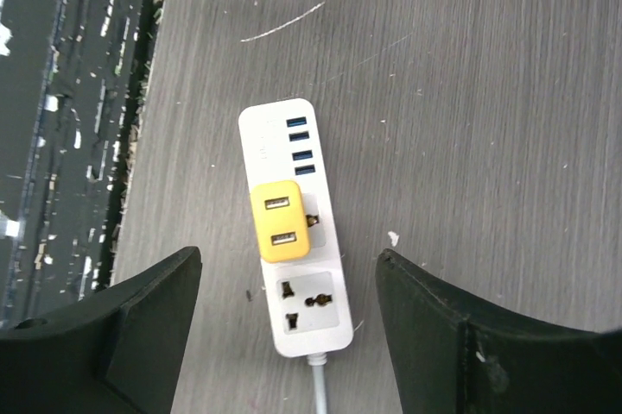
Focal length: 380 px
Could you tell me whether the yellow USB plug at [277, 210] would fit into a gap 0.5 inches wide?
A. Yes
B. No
B
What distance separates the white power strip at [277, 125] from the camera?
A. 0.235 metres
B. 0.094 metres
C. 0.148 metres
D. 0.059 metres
A
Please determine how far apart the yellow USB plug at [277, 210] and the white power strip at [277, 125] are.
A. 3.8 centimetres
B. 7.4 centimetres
B
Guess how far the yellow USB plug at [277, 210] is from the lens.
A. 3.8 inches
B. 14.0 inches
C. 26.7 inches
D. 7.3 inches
D
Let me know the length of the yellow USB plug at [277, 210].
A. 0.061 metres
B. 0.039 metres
B
